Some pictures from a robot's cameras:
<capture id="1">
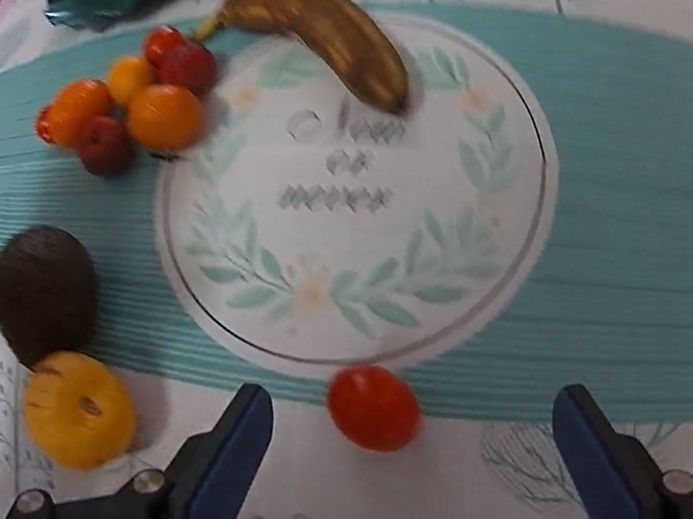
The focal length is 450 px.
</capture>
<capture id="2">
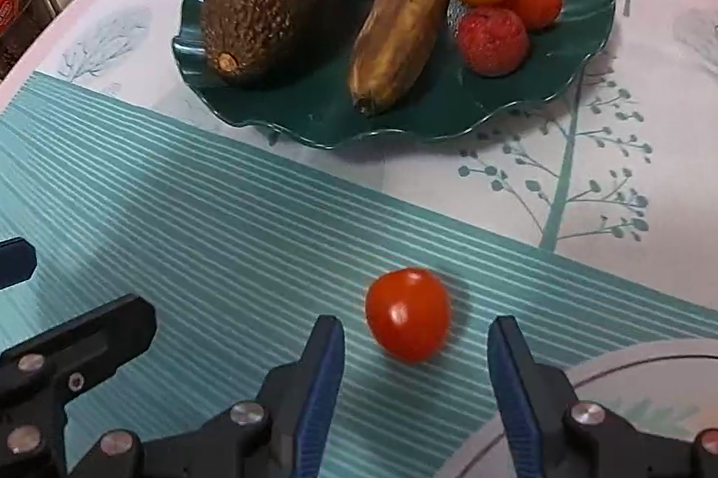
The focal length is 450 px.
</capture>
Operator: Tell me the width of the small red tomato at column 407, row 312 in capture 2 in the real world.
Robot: 27 mm
